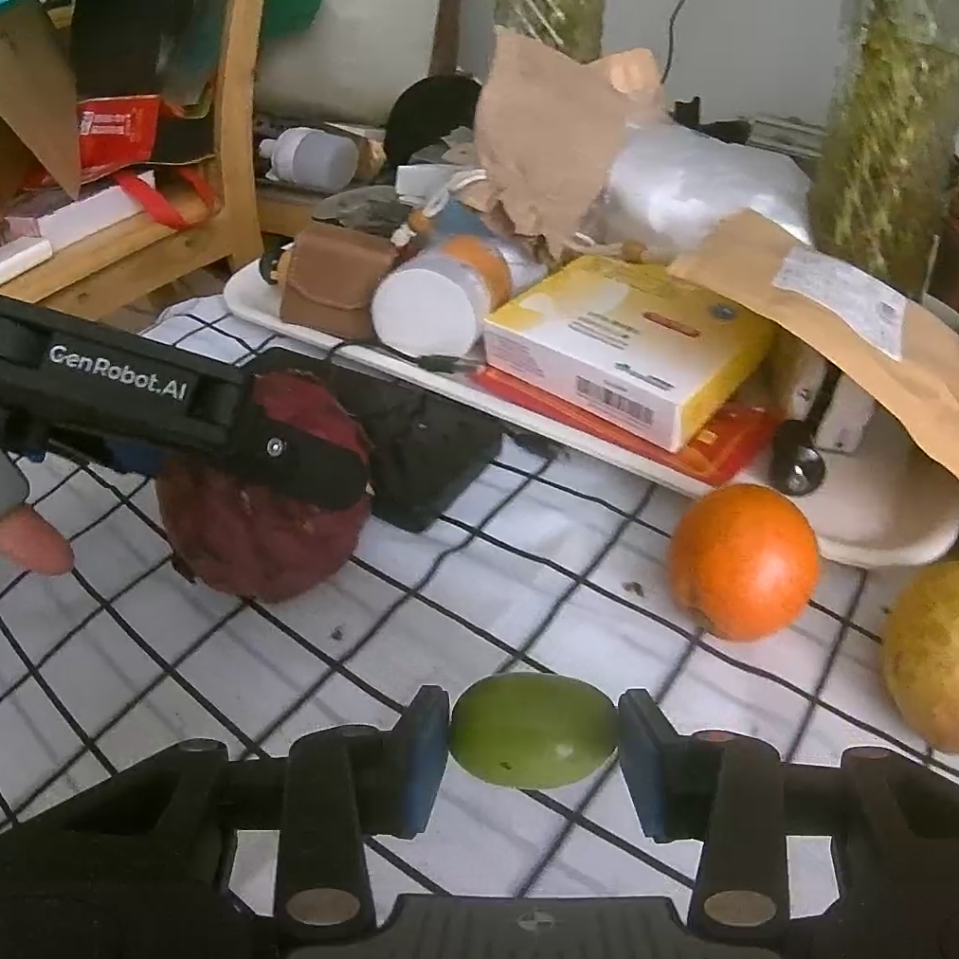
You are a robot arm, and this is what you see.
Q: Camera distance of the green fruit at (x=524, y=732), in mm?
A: 126 mm
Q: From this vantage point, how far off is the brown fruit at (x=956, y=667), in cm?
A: 18.6 cm
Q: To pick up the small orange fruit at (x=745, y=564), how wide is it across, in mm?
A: 51 mm
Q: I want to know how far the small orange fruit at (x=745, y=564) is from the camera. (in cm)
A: 21.5 cm
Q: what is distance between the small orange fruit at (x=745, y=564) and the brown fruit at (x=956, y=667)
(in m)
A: 0.075 m
